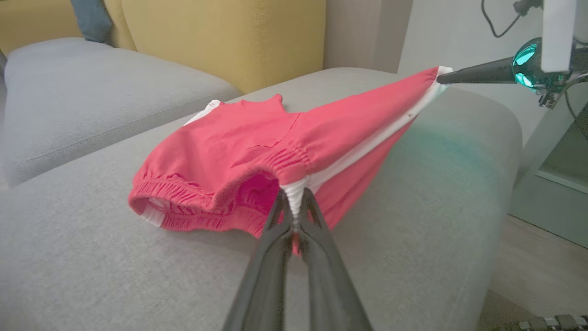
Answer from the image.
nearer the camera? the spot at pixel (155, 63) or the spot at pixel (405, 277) The spot at pixel (405, 277)
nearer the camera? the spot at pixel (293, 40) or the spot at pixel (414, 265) The spot at pixel (414, 265)
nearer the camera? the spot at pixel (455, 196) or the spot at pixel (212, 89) The spot at pixel (455, 196)
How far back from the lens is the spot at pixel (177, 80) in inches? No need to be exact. About 24 inches
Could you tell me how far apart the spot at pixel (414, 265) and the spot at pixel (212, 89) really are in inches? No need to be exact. About 25 inches
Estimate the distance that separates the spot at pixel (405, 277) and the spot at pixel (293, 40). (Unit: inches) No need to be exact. About 27 inches
